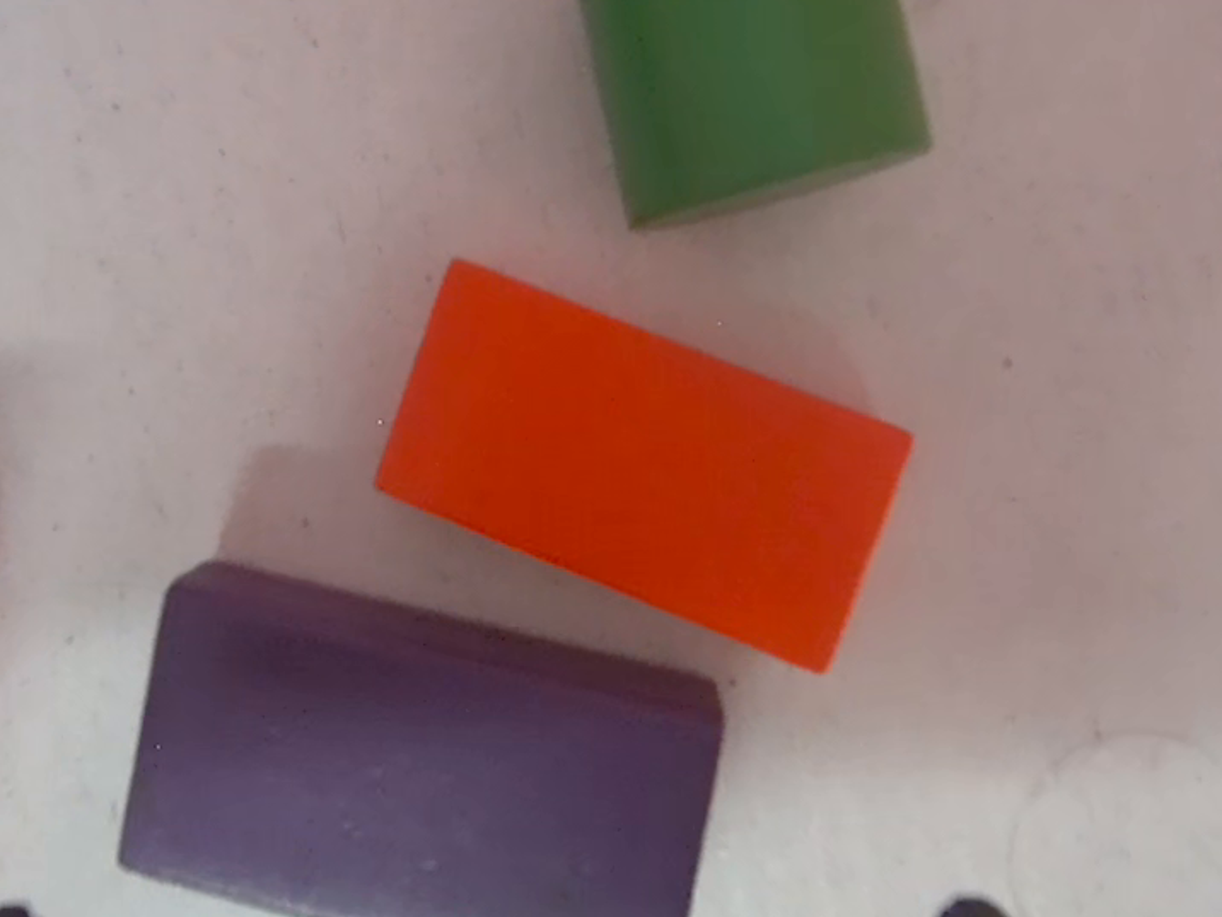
Question: Tap the orange block at pixel x=681, y=478 on its left side, camera view. Does the orange block at pixel x=681, y=478 end up farther or closer, relative to the purple bar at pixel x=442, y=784?
Answer: farther

Question: If I'm looking into the lens and want the purple bar moved next to the orange block at pixel x=681, y=478, do I move it to my left or right?
Answer: left

Question: Sorting by position in the frame with the lowest in the image listed first, which of the orange block at pixel x=681, y=478 or the purple bar comes first?
Answer: the purple bar

Question: Taking the top-left corner as the origin, which would have the minimum y pixel coordinate, the orange block at pixel x=681, y=478 or the purple bar?
Answer: the orange block

